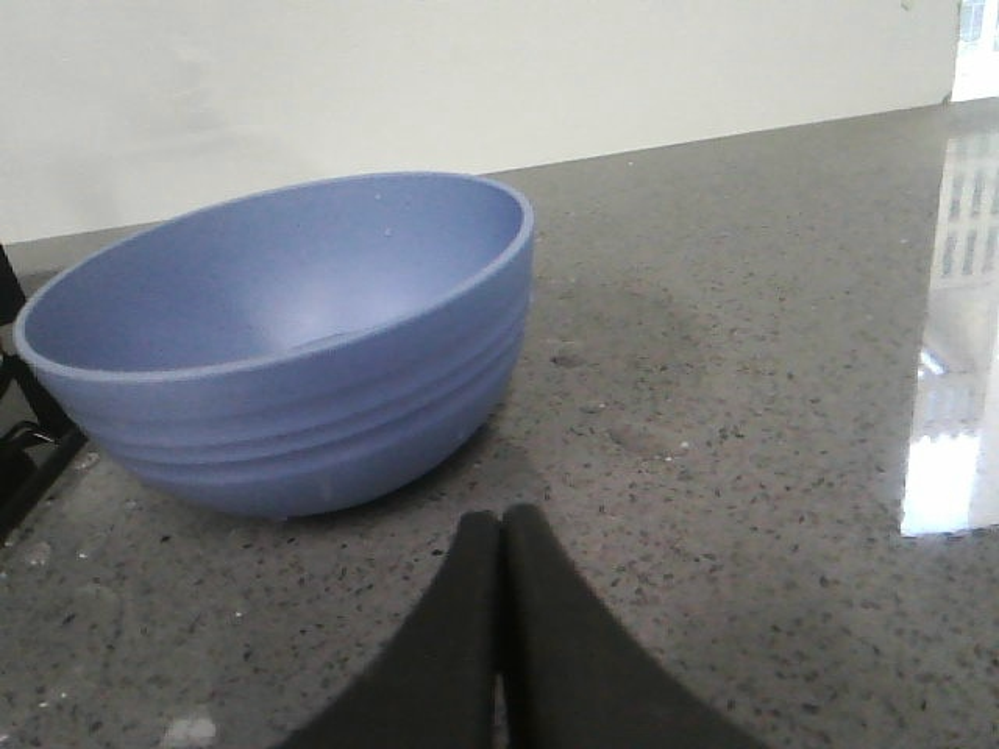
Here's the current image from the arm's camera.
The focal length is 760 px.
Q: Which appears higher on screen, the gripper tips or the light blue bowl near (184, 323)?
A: the light blue bowl near (184, 323)
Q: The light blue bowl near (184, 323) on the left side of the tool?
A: yes
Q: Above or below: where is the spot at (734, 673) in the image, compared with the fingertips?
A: below
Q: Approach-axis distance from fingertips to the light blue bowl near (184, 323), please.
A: about 16.5 cm
